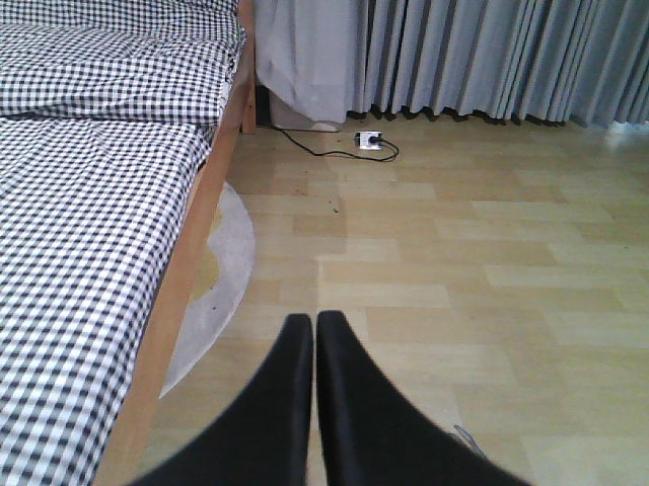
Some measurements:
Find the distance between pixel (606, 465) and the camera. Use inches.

The depth is 38.9 inches.

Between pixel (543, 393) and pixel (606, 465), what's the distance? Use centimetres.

Close to 24.9 centimetres.

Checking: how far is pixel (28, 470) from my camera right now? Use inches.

Approximately 20.7 inches.

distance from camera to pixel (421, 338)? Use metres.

Estimated at 1.356 metres.

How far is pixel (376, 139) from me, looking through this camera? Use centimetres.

Its depth is about 228.9 centimetres.

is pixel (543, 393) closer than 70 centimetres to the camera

no

